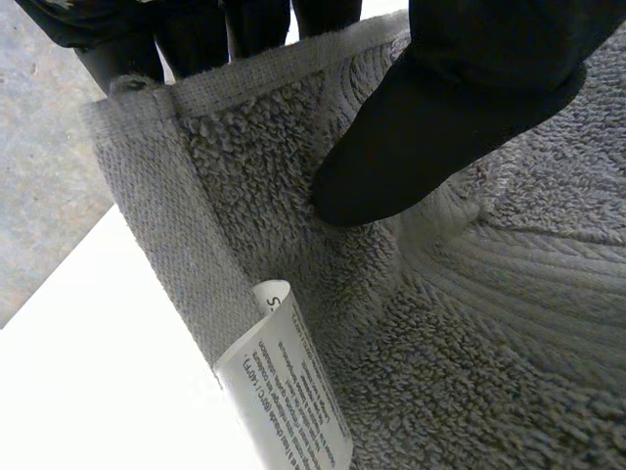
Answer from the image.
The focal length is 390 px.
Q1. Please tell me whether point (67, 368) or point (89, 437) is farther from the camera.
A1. point (67, 368)

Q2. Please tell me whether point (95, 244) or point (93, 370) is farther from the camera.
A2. point (95, 244)

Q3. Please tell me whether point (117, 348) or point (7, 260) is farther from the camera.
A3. point (7, 260)

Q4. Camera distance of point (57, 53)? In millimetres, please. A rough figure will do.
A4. ~412 mm

